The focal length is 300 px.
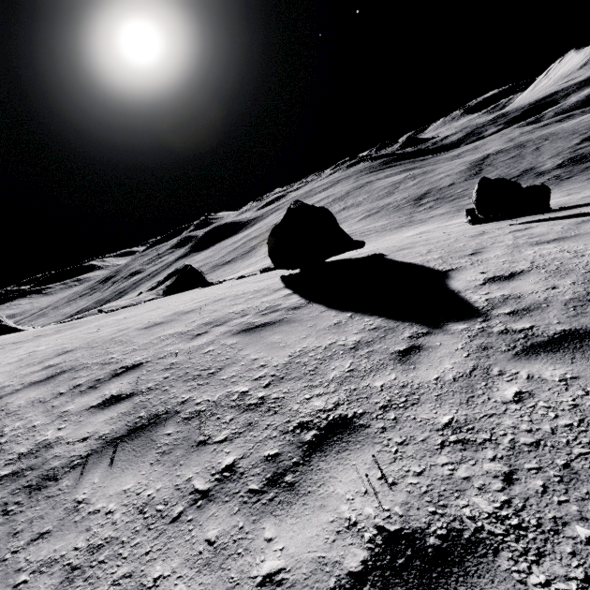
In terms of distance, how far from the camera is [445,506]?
5.58ft

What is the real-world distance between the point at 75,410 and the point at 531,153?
54451 mm

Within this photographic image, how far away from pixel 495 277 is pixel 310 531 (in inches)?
171

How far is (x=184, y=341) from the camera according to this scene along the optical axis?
5.82 meters

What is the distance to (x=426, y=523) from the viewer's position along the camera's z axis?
5.40 ft

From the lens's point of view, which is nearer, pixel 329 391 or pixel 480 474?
pixel 480 474

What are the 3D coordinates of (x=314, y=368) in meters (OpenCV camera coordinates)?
(0.22, 0.87, 3.54)

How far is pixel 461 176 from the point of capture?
1741 inches

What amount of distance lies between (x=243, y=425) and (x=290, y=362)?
43.2 inches

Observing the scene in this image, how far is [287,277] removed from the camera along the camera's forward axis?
9788mm

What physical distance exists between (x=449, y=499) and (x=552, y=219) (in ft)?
33.2

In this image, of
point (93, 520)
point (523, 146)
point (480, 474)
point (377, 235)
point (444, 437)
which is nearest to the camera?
point (480, 474)

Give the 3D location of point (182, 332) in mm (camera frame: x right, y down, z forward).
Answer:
(-2444, 822, 6489)

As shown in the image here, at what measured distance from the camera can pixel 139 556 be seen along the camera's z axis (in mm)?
1945

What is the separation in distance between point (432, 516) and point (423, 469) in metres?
0.29

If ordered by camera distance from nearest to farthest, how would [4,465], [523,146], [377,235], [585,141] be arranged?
[4,465] < [377,235] < [585,141] < [523,146]

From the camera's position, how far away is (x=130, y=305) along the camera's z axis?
22.9 m

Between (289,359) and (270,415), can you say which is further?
(289,359)

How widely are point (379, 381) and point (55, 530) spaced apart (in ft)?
9.58

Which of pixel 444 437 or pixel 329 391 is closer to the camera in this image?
pixel 444 437

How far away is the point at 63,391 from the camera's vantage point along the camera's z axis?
197 inches

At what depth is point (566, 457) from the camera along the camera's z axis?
1762 millimetres

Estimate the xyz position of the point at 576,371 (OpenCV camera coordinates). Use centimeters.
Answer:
(220, 60, 234)
